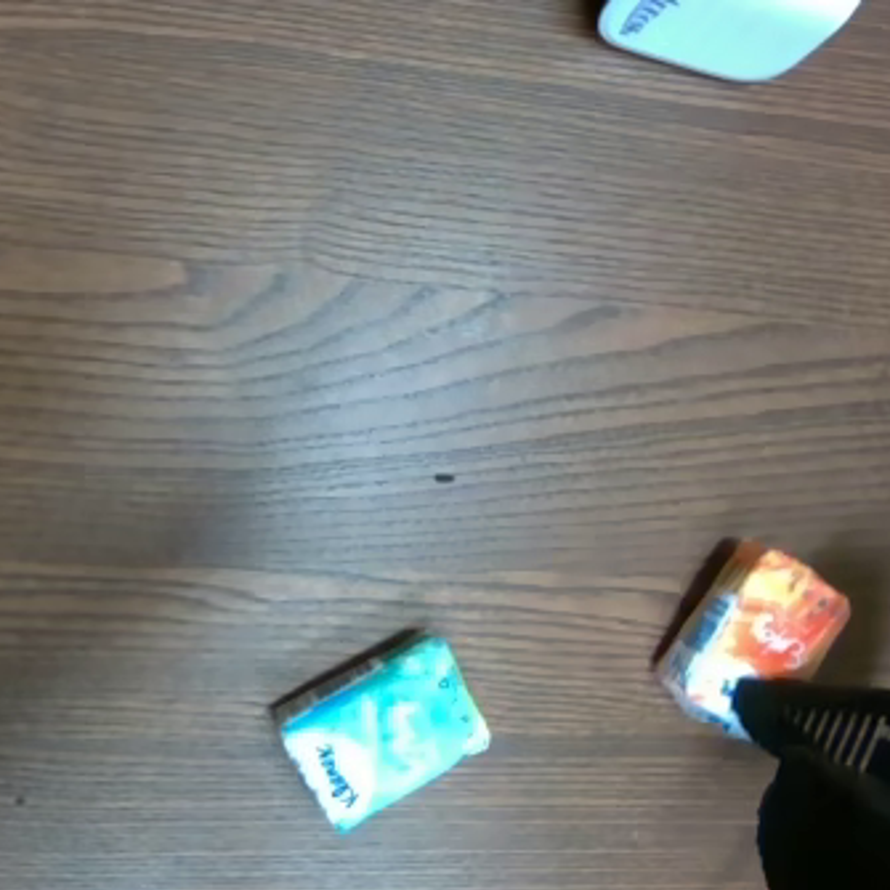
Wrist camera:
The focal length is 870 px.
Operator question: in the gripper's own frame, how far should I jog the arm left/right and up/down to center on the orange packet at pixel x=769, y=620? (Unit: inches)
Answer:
7 in to the right, 6 in down
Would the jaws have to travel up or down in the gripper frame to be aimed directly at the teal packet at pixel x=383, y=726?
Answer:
down
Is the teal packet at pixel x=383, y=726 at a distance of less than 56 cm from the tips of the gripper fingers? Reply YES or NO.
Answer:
YES
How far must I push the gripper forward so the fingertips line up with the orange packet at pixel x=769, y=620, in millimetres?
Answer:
approximately 234 mm
